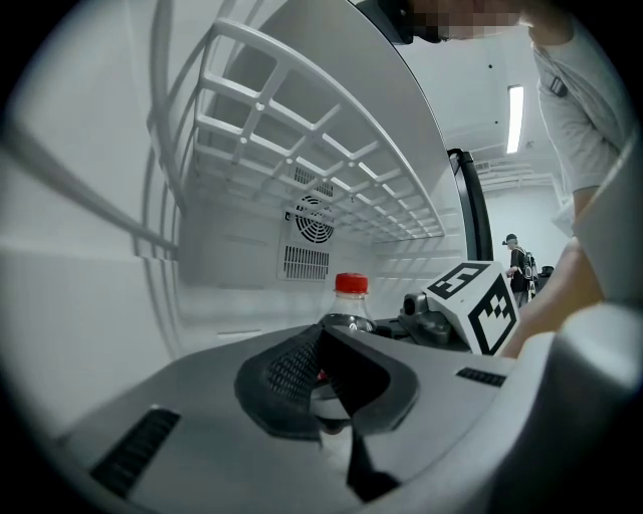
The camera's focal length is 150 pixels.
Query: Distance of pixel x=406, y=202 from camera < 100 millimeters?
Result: No
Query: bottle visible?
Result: Yes
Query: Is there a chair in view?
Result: No
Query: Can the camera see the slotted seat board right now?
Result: No
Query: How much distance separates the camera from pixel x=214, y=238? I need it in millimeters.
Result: 157
